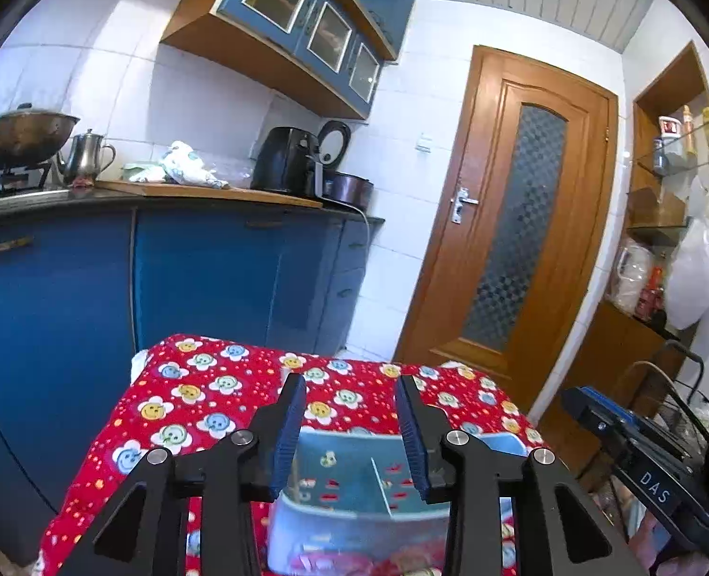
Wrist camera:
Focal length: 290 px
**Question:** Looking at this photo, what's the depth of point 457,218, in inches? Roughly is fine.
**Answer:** I'd say 52 in.

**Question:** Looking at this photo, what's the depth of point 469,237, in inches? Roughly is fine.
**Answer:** I'd say 52 in.

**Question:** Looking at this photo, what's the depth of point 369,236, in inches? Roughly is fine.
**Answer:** I'd say 58 in.

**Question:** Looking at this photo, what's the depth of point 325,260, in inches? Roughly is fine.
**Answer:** I'd say 45 in.

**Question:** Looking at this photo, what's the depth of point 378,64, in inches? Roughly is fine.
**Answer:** I'd say 50 in.

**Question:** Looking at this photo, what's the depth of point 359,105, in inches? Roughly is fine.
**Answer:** I'd say 51 in.

